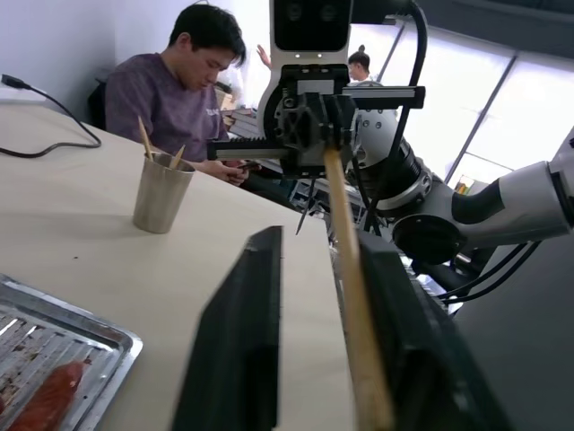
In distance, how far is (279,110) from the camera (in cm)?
20.5

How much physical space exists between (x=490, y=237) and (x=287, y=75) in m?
0.24

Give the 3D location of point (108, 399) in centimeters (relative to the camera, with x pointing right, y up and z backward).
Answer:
(-10.2, -10.6, -20.4)

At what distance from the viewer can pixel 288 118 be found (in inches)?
6.83

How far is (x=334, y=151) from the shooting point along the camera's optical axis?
0.13 metres

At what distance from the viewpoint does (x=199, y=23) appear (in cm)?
100.9

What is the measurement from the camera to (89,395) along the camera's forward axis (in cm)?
20.3

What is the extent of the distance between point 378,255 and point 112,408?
20.9 cm

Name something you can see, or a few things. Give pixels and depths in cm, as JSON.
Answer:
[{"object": "cup", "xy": [164, 191], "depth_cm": 41.6}]

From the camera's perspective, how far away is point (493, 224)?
31.5cm

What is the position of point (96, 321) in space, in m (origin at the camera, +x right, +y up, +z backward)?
(-0.132, -0.074, -0.248)

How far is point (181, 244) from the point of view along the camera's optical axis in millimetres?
435

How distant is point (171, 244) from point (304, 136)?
0.31 metres

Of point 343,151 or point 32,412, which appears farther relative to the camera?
point 32,412

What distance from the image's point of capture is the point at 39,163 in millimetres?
480

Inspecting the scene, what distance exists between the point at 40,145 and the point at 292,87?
1.641 feet

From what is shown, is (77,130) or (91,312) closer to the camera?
(91,312)

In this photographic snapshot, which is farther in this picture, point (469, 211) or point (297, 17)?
point (469, 211)
